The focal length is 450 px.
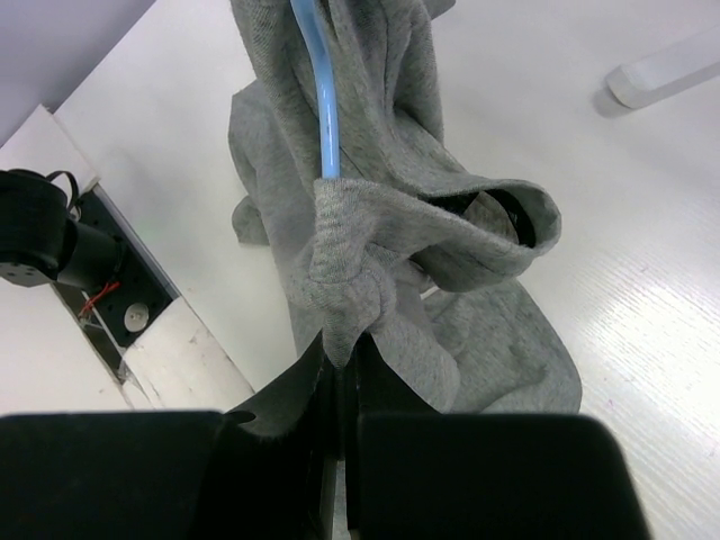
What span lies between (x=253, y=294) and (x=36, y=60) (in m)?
0.446

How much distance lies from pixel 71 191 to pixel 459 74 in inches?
18.05

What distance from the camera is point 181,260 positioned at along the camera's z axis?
452mm

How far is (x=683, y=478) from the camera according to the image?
11.08 inches

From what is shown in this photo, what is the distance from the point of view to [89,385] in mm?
453

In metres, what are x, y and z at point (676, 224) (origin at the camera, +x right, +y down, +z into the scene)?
(0.229, -0.036, 0.321)

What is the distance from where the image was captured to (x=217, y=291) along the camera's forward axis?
1.405 ft

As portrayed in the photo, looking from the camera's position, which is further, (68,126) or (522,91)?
(68,126)

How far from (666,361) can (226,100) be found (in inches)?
18.80

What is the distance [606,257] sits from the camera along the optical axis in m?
0.330

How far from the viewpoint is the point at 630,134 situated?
34.8 cm

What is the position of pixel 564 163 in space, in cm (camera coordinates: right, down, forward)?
(16.4, -8.9, 35.8)

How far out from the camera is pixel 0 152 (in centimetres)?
59.2

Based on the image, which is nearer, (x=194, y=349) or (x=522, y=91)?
(x=522, y=91)

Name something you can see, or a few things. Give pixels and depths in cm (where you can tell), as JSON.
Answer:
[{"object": "hanger", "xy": [326, 113]}, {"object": "shirt", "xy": [360, 270], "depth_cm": 10.5}]

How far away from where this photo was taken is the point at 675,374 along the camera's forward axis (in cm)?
29.7

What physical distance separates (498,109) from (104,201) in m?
0.440
